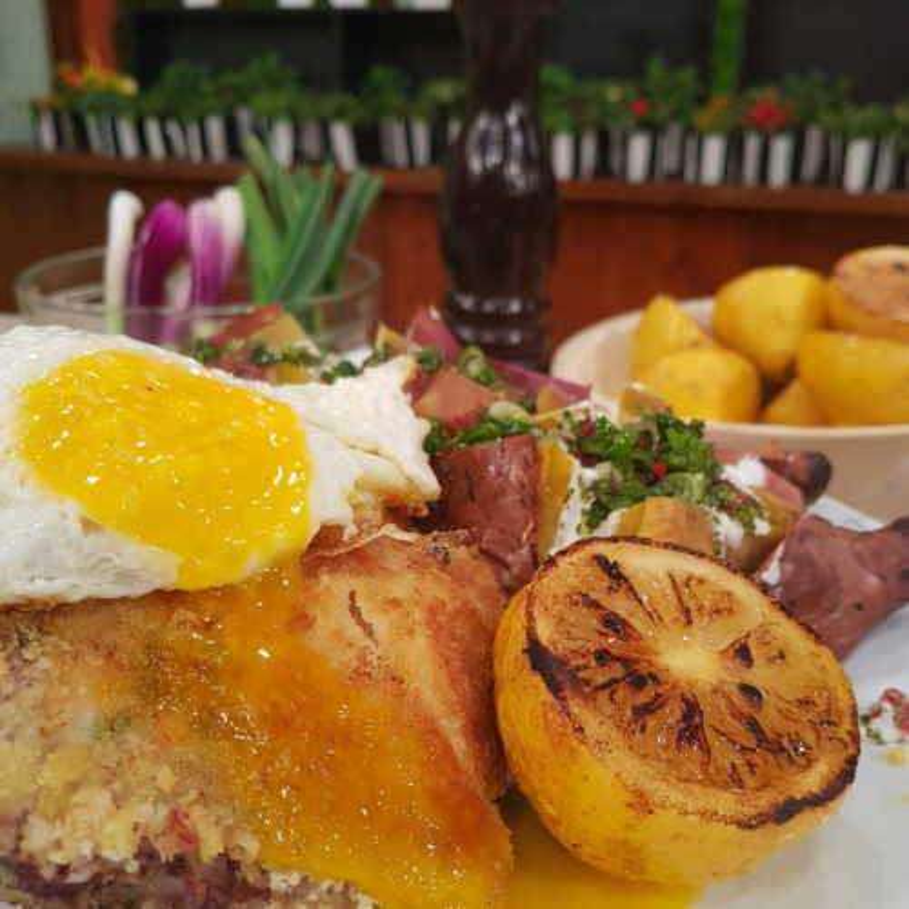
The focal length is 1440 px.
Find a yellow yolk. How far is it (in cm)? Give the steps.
Pixel: (173, 462)
Opposite edges: (24, 389), (311, 528)
Size in pixels = √((311 - 24)² + (528 - 389)²) = 319 px
Actual size ≈ 5.0 cm
Depth = focal length × actual size / size in pixels = 1440 × 5.0 / 319 = 22.6 cm
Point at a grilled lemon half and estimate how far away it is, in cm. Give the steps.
Pixel: (669, 713)
Opposite edges: (513, 604), (826, 819)
Size in pixels = √((826 - 513)² + (819 - 604)²) = 380 px
Actual size ≈ 5.8 cm
Depth = focal length × actual size / size in pixels = 1440 × 5.8 / 380 = 22.0 cm
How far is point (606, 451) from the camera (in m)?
0.28
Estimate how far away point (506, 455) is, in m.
0.27
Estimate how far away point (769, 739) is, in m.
0.22
